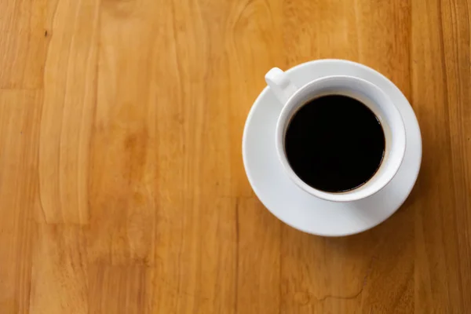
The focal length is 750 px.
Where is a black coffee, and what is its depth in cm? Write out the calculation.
Pixel: (334, 143)
Edge pixels: (286, 133), (383, 153)
Size in pixels = sqrt((383 - 286)^2 + (153 - 133)^2) = 99 px
True size: about 7.7 cm
Depth = focal length * true size / size in pixels = 750 * 7.7 / 99 = 58.3 cm
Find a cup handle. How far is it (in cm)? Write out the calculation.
Pixel: (280, 85)
Edge pixels: (270, 70), (289, 98)
Size in pixels = sqrt((289 - 270)^2 + (98 - 70)^2) = 34 px
True size: about 2.5 cm
Depth = focal length * true size / size in pixels = 750 * 2.5 / 34 = 55.1 cm
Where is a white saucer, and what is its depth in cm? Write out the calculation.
Pixel: (303, 201)
Edge pixels: (243, 138), (413, 185)
Size in pixels = sqrt((413 - 243)^2 + (185 - 138)^2) = 176 px
True size: about 13.9 cm
Depth = focal length * true size / size in pixels = 750 * 13.9 / 176 = 59.2 cm
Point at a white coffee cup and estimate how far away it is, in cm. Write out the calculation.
Pixel: (356, 93)
Edge pixels: (267, 74), (399, 166)
Size in pixels = sqrt((399 - 267)^2 + (166 - 74)^2) = 161 px
True size: about 11.9 cm
Depth = focal length * true size / size in pixels = 750 * 11.9 / 161 = 55.4 cm
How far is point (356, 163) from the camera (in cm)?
57.6
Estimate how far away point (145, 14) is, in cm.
64.5
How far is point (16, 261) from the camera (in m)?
0.63
